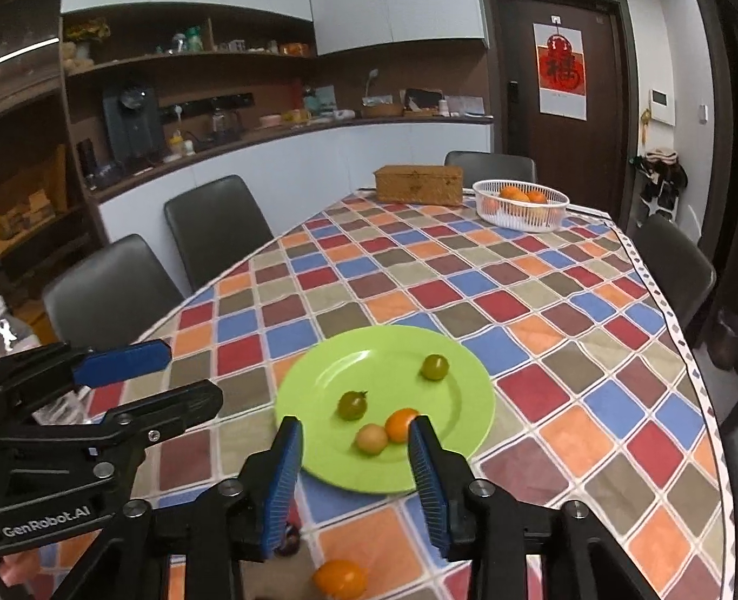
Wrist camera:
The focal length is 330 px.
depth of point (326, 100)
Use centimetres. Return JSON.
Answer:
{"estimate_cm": 211.8}
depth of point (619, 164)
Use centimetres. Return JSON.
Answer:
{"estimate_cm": 167.6}
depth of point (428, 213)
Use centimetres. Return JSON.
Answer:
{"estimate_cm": 86.2}
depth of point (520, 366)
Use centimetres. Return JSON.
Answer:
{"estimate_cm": 36.2}
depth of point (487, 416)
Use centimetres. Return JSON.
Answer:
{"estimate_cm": 28.3}
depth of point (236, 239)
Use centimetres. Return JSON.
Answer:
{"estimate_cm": 114.1}
